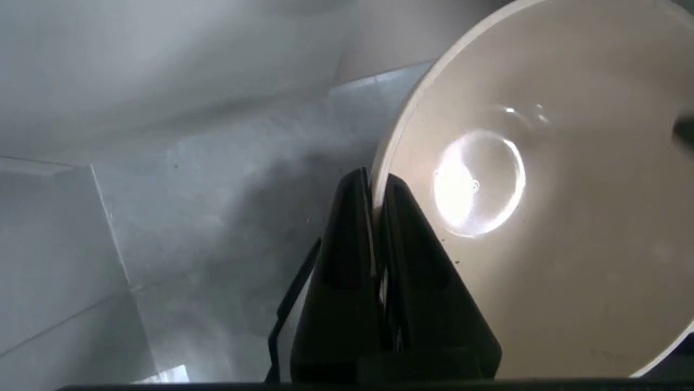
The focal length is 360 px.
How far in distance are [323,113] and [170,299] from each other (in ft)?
1.51

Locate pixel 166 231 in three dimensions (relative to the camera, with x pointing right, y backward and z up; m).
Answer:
(-0.334, -0.652, -0.060)

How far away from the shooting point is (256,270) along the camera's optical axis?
691 mm

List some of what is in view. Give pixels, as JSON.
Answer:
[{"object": "cream bowl", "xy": [564, 250]}]

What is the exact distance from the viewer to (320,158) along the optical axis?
2.291 ft

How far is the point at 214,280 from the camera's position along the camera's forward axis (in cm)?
67.9

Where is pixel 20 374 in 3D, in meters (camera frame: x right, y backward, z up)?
(-0.379, -0.405, -0.203)

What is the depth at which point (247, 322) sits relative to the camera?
2.301 ft

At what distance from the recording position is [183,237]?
25.93 inches

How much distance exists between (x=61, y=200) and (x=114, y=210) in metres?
0.10

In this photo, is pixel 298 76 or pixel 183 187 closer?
pixel 298 76

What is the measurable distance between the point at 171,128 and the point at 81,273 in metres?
0.26

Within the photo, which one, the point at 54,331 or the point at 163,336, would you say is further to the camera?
the point at 163,336

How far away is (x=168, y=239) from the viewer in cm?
65.4

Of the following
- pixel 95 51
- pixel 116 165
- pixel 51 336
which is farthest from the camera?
pixel 116 165

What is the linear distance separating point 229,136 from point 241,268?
0.834 feet

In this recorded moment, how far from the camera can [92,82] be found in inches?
12.87

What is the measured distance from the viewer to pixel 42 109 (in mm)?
348
